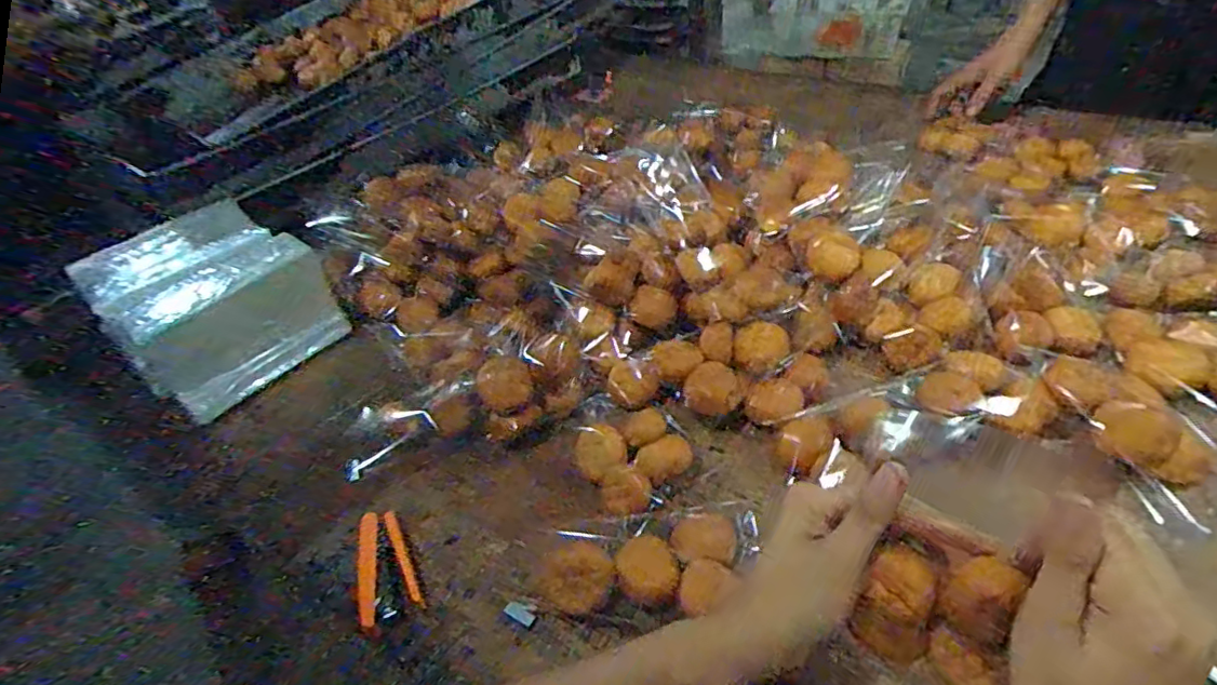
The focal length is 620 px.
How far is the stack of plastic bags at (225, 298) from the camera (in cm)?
75.3
